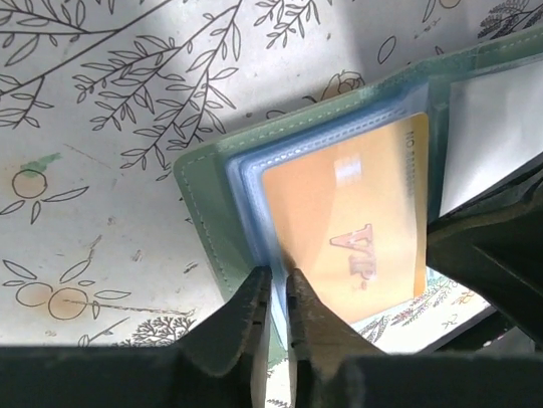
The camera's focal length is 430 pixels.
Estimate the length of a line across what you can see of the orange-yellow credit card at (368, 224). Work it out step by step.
Actual size ≈ 5.4 cm
Opposite edges: (285, 255), (426, 203)
Size in the image = √((426 − 285)² + (255 − 203)²) = 150 px
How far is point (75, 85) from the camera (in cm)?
10.4
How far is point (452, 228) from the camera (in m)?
0.15
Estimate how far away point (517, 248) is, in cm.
12.9
